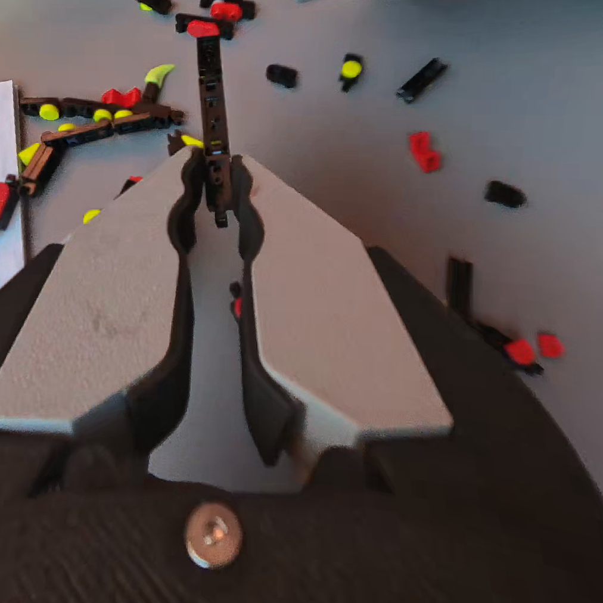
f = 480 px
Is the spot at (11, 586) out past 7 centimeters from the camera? No.
